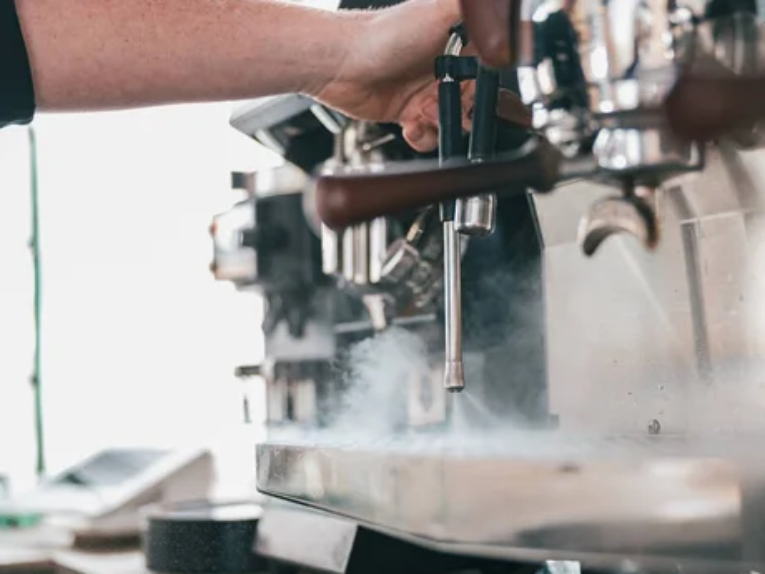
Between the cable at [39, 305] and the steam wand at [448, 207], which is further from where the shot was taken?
the cable
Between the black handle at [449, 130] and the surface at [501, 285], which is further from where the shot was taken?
the surface at [501, 285]
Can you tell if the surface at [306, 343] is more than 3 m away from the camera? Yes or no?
no
